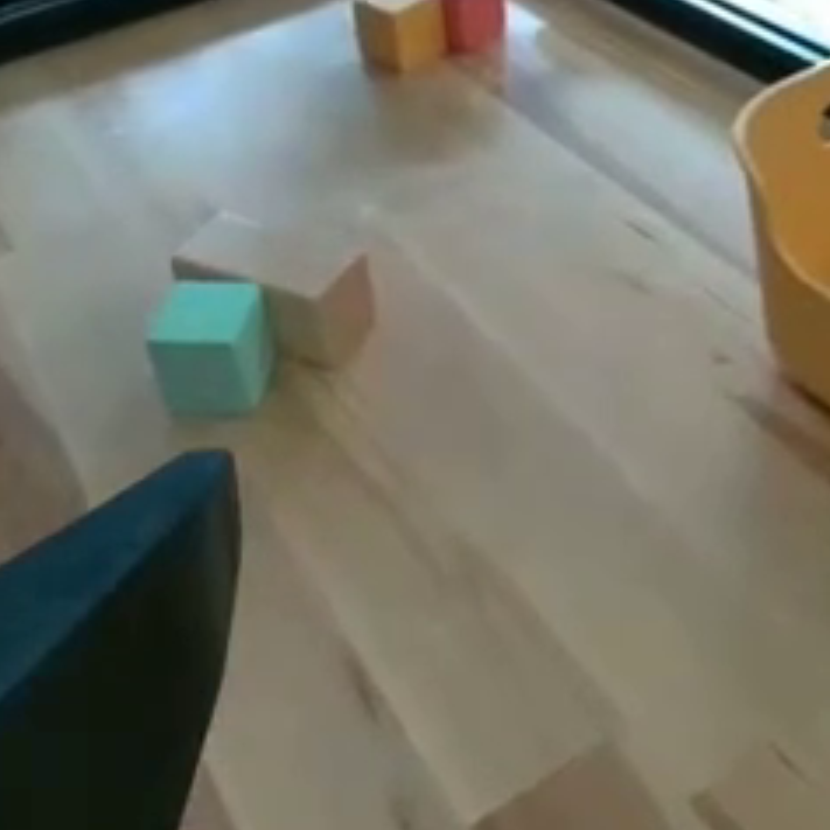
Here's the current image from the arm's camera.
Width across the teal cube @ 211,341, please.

37 millimeters

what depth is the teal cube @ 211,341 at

342 millimeters

